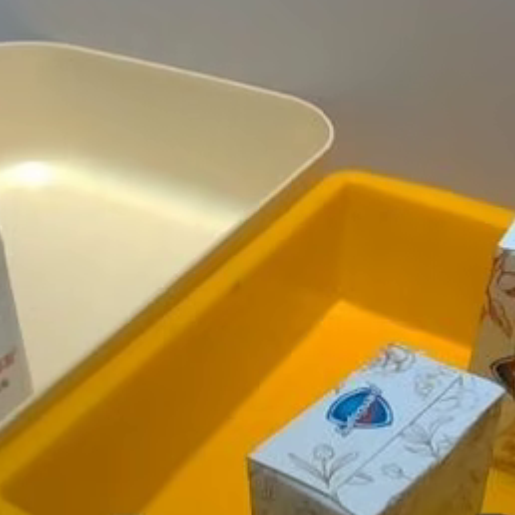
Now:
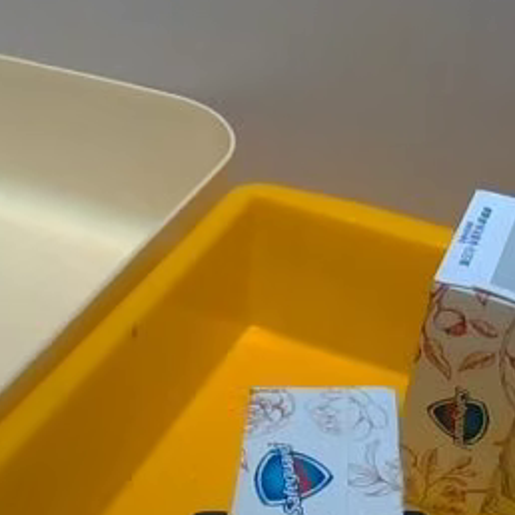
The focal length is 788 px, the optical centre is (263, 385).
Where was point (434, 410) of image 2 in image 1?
[496, 367]
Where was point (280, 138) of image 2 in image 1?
[375, 134]
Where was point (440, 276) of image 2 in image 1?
[503, 243]
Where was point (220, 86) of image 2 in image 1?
[323, 86]
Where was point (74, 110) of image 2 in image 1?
[193, 107]
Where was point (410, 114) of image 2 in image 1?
[495, 112]
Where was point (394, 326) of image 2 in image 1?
[470, 303]
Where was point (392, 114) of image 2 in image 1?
[478, 112]
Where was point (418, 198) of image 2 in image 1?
[500, 190]
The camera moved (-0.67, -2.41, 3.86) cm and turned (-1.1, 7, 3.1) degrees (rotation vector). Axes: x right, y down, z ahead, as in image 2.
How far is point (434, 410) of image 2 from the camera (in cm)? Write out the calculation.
Match in image 1: (496, 367)
Lens distortion: small
Without the rotation = (496, 367) rotated by (1.1, -7, -3.1) degrees = (393, 343)
Shift in y = 343 - 410 = -67 px
Pixels from centre = 343 - 385 = -42 px
Depth = (focal length * move down - pixels from centre * move ahead) / shift = (788 * (-2.41) - (-42) * 3.86) / (-67) = (-1899.08 - (-162.12)) / (-67) = -1736.96 / (-67) = 25.9 cm
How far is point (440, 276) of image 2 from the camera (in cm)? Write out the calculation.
Match in image 1: (503, 243)
Lens distortion: small
Without the rotation = (503, 243) rotated by (1.1, -7, -3.1) degrees = (394, 222)
Shift in y = 222 - 276 = -54 px
Pixels from centre = 222 - 385 = -163 px
Depth = (focal length * move down - pixels from centre * move ahead) / shift = (788 * (-2.41) - (-163) * 3.86) / (-54) = (-1899.08 - (-629.18)) / (-54) = -1269.9 / (-54) = 23.5 cm
